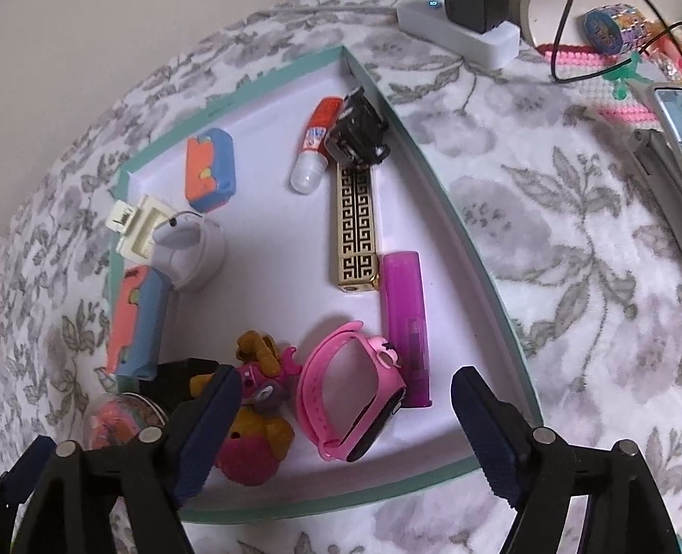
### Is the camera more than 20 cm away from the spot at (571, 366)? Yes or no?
No

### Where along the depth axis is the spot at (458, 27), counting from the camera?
20.0 cm

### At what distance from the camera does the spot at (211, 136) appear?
22.9 cm

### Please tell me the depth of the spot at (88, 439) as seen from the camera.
13.5 cm

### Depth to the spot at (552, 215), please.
16.5 cm

